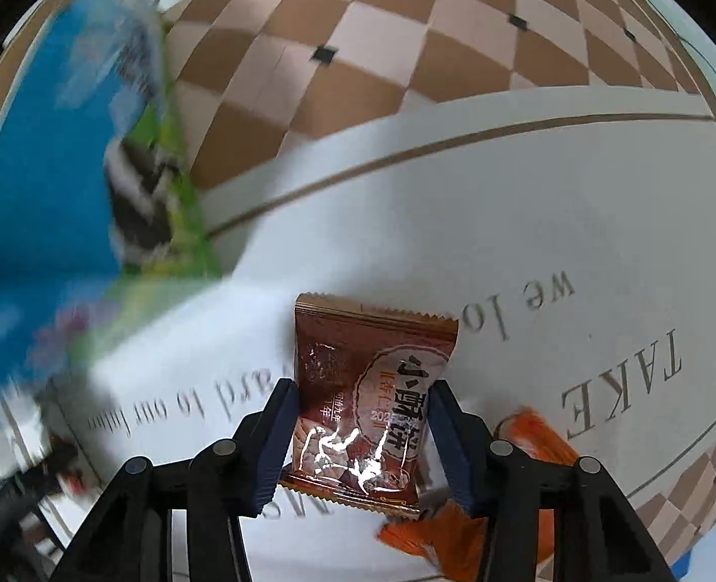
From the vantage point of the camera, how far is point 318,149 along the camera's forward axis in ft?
0.427

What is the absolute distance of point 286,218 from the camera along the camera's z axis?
0.434ft

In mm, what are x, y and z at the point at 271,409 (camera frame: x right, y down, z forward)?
(-26, 35, 87)

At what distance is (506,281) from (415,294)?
0.128 feet

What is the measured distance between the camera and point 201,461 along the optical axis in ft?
0.202

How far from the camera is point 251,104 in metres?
0.134

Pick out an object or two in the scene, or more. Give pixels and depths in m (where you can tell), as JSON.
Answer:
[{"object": "blurred blue-green bag", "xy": [60, 166]}, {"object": "brown foil biscuit packet", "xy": [364, 394], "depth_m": 0.101}]

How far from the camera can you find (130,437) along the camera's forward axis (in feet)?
0.493

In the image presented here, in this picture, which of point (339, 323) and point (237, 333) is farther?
point (237, 333)

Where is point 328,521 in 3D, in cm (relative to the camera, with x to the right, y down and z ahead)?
(-1.6, 12.3, 13.4)

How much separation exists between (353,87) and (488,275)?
10.8 centimetres

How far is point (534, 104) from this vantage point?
0.117 metres

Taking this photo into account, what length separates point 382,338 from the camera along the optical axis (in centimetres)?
9.8

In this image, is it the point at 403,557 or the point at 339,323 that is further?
the point at 403,557

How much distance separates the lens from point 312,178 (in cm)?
13.0

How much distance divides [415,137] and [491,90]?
5.0cm

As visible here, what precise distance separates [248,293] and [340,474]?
0.286ft
